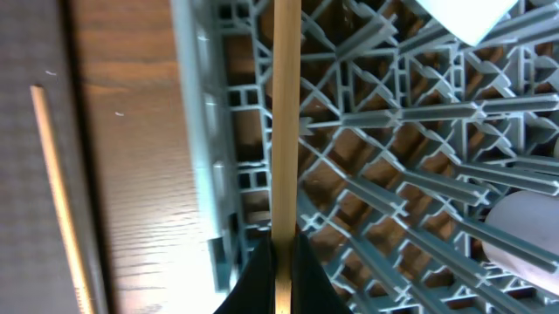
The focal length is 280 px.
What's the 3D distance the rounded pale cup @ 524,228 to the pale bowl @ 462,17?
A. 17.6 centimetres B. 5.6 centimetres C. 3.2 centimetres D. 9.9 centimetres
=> A
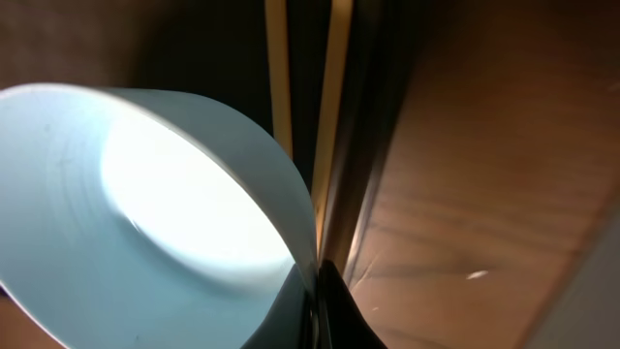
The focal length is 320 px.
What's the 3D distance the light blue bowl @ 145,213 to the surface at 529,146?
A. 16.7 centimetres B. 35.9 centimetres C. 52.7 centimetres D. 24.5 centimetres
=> A
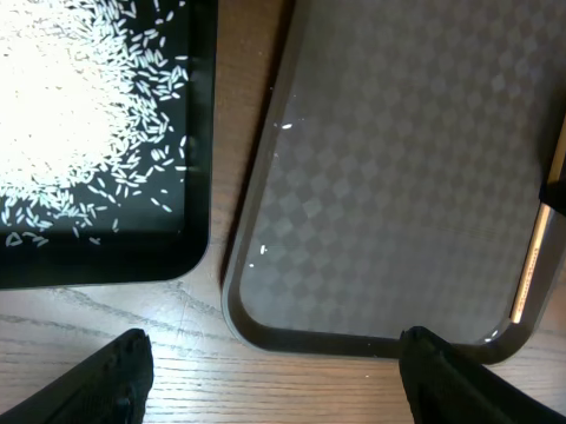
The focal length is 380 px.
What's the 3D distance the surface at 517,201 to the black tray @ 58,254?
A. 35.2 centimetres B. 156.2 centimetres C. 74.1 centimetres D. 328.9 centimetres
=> A
